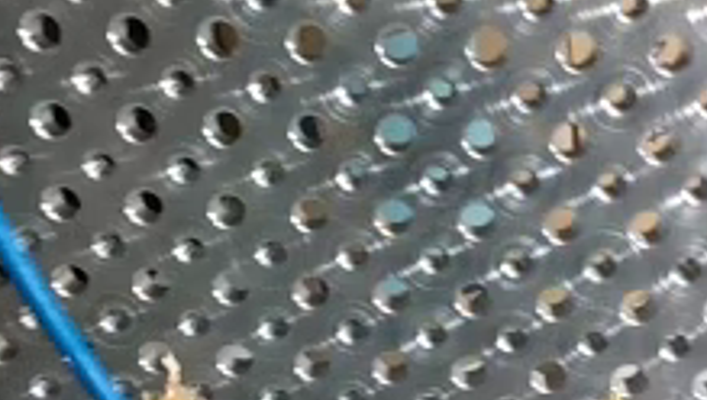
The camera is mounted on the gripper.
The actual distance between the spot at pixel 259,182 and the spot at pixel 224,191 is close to 0.9 centimeters.
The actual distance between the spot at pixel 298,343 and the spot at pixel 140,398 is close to 4.6 centimeters.
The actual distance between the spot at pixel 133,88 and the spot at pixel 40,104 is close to 2.3 centimeters.
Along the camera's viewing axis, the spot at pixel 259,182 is 23.4 centimeters out.
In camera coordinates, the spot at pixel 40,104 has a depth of 23.2 centimeters.
